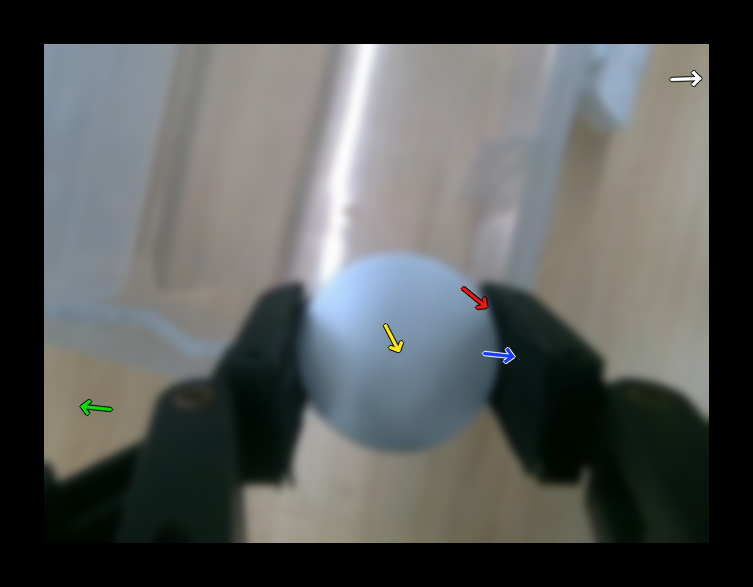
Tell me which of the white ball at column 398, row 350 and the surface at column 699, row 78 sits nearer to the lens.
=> white ball at column 398, row 350
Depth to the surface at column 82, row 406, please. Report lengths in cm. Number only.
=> 25.6
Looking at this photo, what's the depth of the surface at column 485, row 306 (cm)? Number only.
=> 8.9
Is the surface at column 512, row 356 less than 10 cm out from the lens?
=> yes
